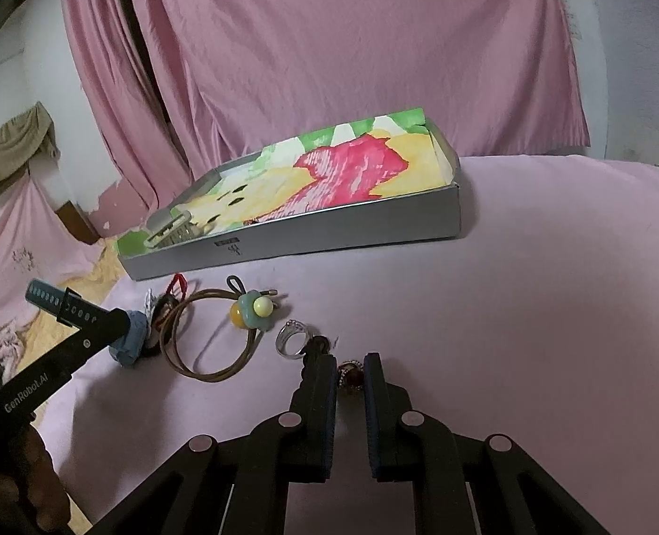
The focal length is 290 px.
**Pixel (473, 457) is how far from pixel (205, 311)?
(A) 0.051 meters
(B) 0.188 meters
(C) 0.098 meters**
(B) 0.188 meters

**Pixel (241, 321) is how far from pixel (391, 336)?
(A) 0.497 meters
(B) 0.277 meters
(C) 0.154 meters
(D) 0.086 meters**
(D) 0.086 meters

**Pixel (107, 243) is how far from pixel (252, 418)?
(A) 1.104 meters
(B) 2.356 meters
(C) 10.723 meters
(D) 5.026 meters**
(B) 2.356 meters

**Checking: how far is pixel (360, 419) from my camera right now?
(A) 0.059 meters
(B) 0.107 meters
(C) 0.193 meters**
(B) 0.107 meters

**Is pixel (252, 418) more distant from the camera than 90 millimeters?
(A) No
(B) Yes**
(B) Yes

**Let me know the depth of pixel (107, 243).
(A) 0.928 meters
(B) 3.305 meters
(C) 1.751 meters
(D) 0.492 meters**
(C) 1.751 meters

